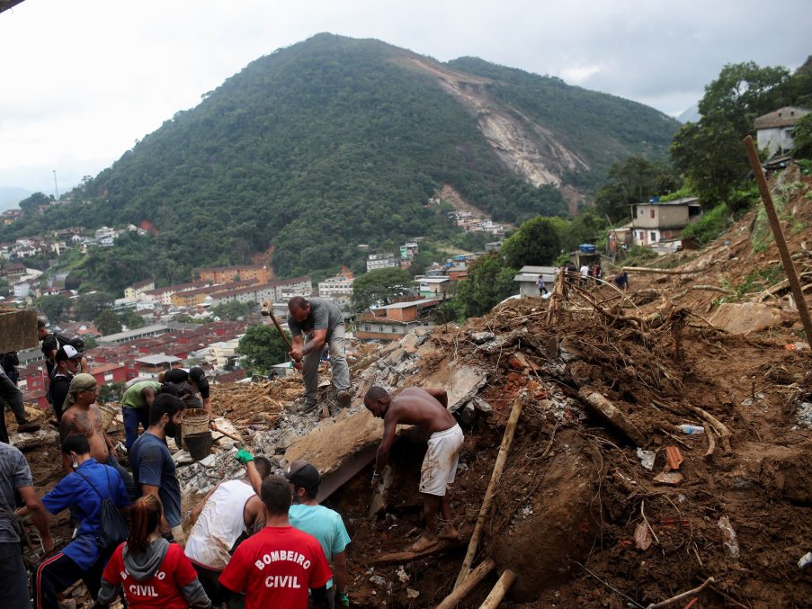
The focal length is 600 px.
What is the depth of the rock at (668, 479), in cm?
438.3
